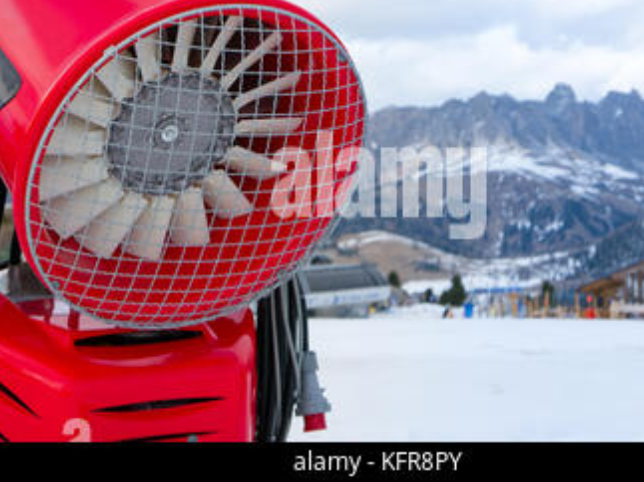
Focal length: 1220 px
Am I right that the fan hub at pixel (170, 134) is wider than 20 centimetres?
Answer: Yes
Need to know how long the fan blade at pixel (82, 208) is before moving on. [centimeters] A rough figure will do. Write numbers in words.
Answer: Nineteen centimetres
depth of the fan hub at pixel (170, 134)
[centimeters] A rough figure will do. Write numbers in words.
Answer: Two hundred ninety centimetres
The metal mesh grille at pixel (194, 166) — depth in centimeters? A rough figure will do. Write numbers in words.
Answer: Three hundred centimetres
